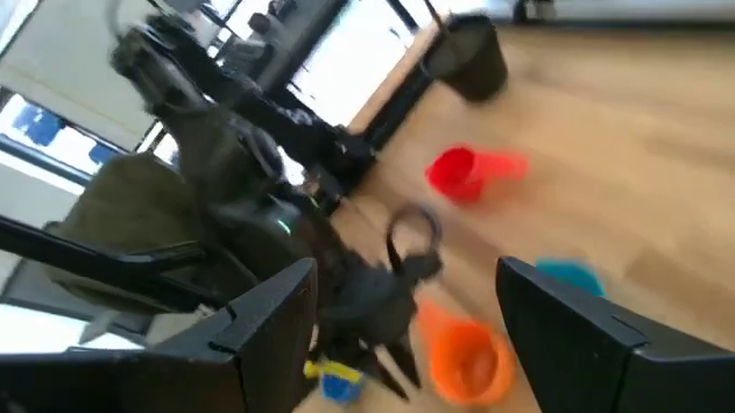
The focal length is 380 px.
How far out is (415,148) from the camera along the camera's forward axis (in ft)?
2.21

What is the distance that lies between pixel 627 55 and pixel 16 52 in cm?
322.7

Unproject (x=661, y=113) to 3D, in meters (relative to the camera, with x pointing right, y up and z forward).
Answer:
(0.325, 0.103, 0.406)

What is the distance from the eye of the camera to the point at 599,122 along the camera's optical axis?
17.78 inches

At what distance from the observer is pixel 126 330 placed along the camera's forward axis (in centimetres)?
142.1

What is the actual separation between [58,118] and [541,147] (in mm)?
3202

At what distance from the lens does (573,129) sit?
18.60 inches

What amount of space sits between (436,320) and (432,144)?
30.6 centimetres

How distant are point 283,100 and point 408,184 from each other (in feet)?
1.83

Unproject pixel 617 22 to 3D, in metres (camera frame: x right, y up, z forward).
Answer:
(0.333, 0.245, 0.489)

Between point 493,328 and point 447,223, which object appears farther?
point 447,223

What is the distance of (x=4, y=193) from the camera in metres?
2.54

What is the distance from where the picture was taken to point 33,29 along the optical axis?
2.35m

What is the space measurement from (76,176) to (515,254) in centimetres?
327.7

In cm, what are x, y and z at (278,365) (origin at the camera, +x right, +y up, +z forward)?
(-1.7, -3.2, 7.4)

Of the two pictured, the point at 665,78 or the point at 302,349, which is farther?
the point at 665,78

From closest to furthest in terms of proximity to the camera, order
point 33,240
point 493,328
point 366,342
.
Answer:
point 366,342
point 493,328
point 33,240

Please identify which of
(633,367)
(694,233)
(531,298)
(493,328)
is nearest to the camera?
(633,367)

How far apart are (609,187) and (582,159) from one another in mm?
53

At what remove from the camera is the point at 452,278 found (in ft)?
1.60

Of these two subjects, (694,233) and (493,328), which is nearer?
(694,233)

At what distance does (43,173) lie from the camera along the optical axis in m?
2.65

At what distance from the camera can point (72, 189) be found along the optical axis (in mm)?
2763
